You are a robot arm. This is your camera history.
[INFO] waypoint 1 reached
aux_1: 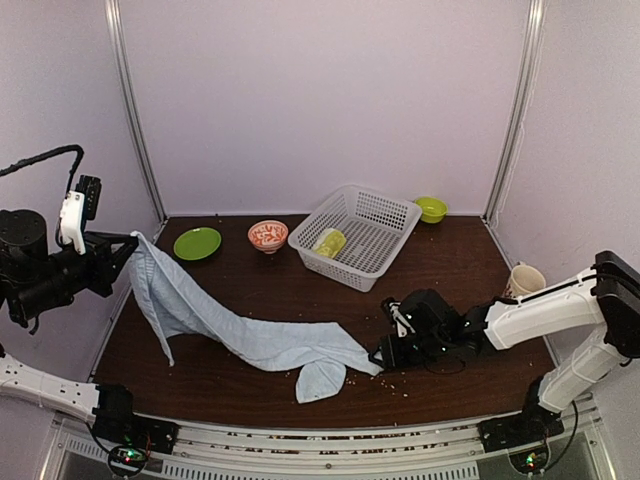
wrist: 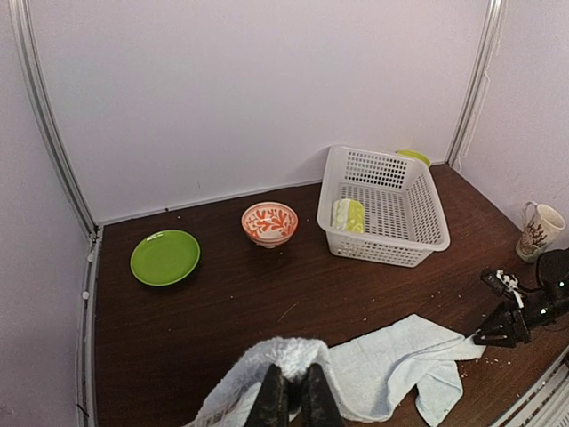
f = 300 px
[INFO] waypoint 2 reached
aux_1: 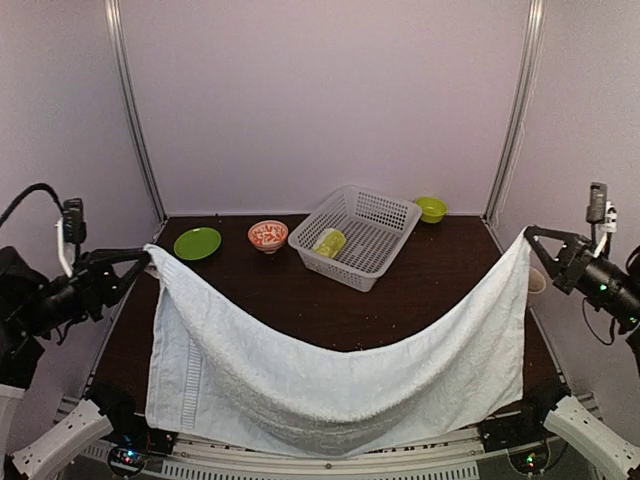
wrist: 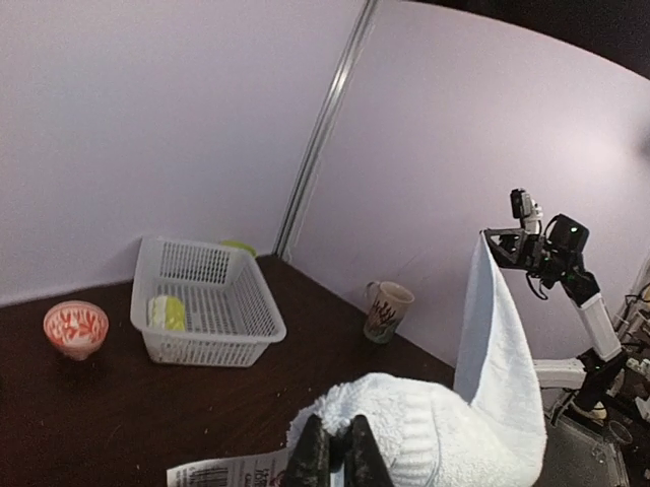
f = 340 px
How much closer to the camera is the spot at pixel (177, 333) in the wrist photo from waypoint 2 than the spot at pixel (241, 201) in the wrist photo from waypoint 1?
27.9 cm

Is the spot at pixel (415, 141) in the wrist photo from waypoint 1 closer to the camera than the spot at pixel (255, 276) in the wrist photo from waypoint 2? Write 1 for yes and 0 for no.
0

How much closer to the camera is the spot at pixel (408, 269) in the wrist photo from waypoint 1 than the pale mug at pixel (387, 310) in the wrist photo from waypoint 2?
20.6 cm

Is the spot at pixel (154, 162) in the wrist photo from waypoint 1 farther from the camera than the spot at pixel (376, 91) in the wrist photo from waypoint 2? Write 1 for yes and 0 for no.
0

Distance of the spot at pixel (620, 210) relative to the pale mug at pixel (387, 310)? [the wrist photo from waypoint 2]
65.2 cm

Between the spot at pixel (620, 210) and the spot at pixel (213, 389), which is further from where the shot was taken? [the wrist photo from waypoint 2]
The spot at pixel (620, 210)

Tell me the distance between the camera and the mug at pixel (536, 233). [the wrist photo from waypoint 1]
57.1 cm

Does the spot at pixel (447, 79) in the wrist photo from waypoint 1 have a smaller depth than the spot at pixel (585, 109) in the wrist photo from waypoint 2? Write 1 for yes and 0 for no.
0

